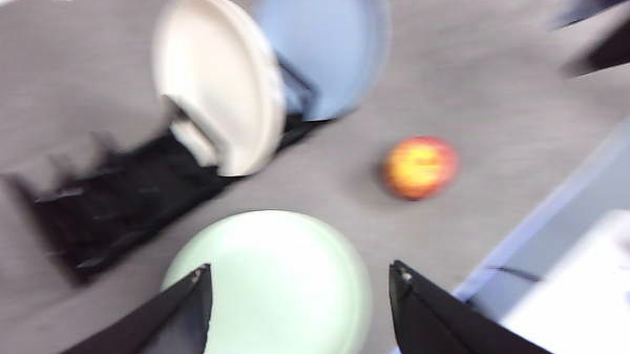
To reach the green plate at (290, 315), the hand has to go left.
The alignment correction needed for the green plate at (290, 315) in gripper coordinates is 1.2 centimetres left and 23.2 centimetres down.
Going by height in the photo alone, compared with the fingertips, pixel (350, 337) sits lower.
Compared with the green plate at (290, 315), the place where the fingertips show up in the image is higher.
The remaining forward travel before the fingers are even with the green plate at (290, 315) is 30.2 centimetres.
